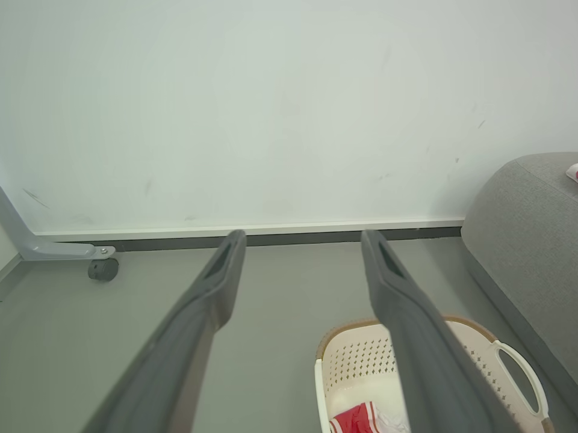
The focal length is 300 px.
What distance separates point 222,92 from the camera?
0.600 metres

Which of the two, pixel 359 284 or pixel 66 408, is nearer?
pixel 66 408

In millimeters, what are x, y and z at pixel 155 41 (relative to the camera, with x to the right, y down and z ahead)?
(-245, -322, 546)

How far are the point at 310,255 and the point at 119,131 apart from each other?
0.534 m

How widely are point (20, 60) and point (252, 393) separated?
747mm

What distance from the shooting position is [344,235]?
2.687ft

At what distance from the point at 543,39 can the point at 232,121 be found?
0.678 m

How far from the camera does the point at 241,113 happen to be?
2.050 feet

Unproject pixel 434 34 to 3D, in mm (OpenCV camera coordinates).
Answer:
(288, -361, 564)

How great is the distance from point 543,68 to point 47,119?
1063 mm

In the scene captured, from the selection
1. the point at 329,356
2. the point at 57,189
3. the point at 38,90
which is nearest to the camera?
the point at 329,356

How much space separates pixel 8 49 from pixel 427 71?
0.809 metres

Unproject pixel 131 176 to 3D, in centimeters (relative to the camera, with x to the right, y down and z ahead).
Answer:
(-36.1, -9.2, 68.3)

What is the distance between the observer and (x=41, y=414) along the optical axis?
0.462 meters

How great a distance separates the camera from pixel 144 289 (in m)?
0.686

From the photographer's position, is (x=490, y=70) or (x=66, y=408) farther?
(x=490, y=70)

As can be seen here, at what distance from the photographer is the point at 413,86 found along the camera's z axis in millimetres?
616

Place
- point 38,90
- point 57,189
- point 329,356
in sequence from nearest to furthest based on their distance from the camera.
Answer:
point 329,356 → point 38,90 → point 57,189

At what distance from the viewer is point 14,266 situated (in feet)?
2.120

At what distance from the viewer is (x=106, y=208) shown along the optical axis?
721mm

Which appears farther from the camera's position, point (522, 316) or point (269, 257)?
point (269, 257)

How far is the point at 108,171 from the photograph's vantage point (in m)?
0.673

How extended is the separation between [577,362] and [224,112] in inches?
30.14
